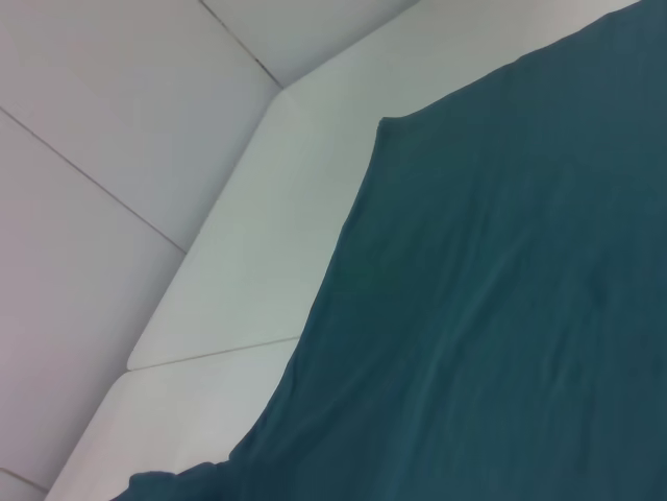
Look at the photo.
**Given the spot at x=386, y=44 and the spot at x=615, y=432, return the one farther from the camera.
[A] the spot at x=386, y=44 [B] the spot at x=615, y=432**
A

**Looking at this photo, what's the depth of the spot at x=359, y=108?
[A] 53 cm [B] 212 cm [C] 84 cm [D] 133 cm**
C

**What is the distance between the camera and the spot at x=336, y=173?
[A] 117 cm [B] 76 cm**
B

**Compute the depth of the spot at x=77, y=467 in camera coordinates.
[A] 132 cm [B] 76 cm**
B

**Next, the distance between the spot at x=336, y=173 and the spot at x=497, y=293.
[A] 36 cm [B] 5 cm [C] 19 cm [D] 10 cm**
A

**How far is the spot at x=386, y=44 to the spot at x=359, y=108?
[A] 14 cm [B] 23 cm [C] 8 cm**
A

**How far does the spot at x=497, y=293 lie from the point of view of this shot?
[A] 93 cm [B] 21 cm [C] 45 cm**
C

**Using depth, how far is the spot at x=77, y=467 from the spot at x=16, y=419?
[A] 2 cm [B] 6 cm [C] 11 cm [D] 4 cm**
C

